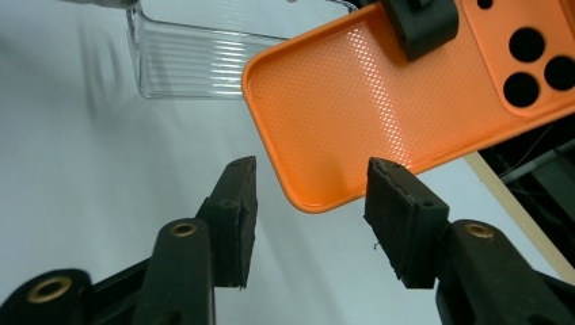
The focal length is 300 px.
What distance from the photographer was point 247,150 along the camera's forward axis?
0.857ft

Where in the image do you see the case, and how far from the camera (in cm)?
[353, 110], 13.1 cm

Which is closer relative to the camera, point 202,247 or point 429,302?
point 202,247

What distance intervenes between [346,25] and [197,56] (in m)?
0.218

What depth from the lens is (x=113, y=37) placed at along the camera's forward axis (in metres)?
0.272

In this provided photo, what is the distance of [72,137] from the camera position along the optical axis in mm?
204

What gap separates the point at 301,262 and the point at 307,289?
0.020 m

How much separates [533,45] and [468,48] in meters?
0.029

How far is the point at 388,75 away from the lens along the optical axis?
0.130 meters

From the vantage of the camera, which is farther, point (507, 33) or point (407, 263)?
point (507, 33)

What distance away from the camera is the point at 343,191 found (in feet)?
0.431

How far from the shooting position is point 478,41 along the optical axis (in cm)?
12.9

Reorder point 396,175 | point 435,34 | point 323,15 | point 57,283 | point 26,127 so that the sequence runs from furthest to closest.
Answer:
point 323,15
point 26,127
point 435,34
point 396,175
point 57,283

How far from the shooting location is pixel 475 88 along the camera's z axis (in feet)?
0.425

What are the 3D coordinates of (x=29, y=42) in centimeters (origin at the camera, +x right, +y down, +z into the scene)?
(-20.4, -9.6, 23.3)

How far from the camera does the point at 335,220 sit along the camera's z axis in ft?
0.842

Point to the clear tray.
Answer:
(197,61)

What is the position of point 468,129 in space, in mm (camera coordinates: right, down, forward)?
(81, -15, 130)

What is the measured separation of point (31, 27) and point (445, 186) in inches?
17.31
